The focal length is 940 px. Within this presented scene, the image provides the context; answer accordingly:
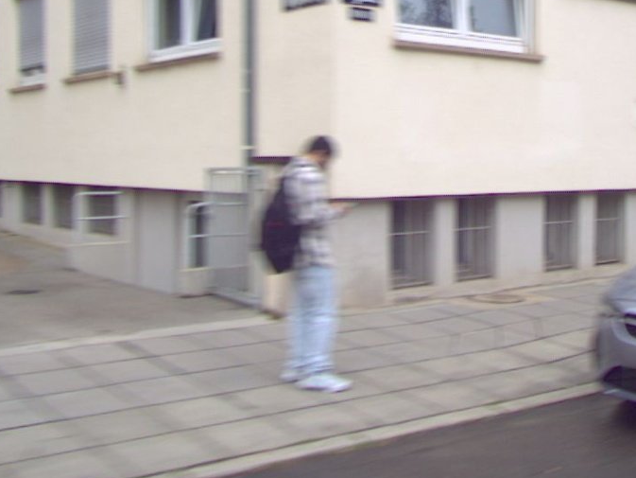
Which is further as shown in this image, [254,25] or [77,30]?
[77,30]

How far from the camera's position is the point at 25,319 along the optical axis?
873 centimetres

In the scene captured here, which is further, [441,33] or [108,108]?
[108,108]

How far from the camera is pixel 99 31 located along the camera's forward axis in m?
13.0

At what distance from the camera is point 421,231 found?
9.71 meters

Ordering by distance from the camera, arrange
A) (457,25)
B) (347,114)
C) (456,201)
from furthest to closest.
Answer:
(456,201)
(457,25)
(347,114)

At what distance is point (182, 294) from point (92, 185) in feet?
13.5

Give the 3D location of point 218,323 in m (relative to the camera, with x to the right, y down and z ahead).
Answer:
(-0.83, 0.69, 8.22)

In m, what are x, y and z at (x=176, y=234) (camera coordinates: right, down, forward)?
(-1.70, -0.07, 11.62)

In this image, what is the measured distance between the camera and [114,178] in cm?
1254

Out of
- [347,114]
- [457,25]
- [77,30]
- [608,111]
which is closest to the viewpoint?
[347,114]

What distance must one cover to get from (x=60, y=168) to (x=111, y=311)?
5.61m

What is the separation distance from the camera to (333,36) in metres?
8.50

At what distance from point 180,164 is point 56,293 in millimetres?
1943

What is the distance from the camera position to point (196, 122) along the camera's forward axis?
1071cm

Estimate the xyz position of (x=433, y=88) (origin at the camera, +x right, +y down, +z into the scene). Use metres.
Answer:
(1.14, -1.43, 9.17)

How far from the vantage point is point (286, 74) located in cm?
918

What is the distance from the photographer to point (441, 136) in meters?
9.28

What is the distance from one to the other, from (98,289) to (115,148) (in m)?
2.46

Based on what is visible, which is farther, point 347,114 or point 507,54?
point 507,54

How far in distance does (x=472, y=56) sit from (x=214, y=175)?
2.87 metres

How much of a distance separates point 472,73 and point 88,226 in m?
6.63

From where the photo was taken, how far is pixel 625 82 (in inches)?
431
